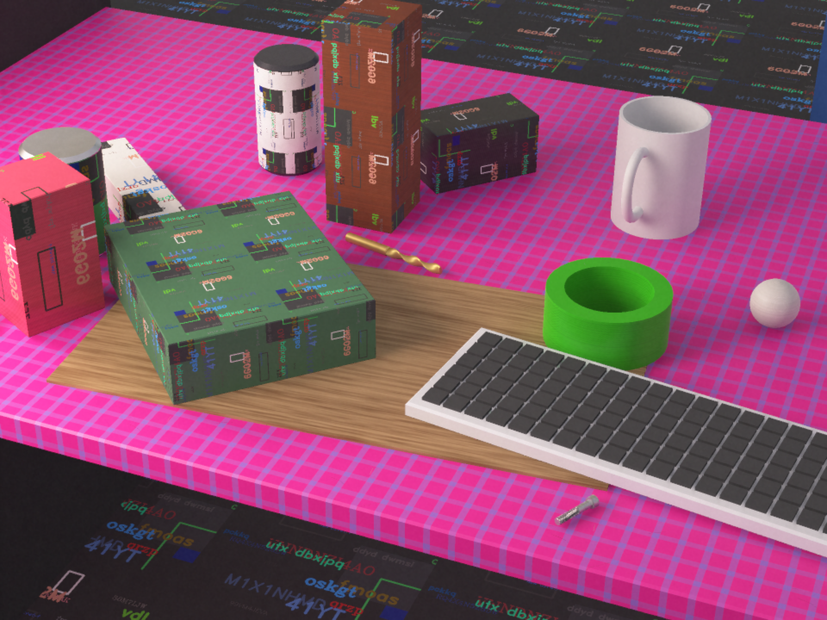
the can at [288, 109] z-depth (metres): 1.53
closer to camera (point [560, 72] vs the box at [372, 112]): box at [372, 112]
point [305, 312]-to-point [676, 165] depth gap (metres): 0.19
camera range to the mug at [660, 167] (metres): 1.42
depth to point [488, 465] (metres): 1.15
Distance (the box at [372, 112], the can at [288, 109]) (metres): 0.15
